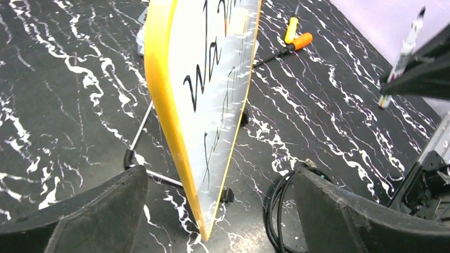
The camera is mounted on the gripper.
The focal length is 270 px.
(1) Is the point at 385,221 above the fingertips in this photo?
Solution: no
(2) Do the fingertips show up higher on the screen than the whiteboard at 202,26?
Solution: no
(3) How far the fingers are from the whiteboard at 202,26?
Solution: 3.0 in
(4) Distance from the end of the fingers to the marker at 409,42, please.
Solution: 8.8 in
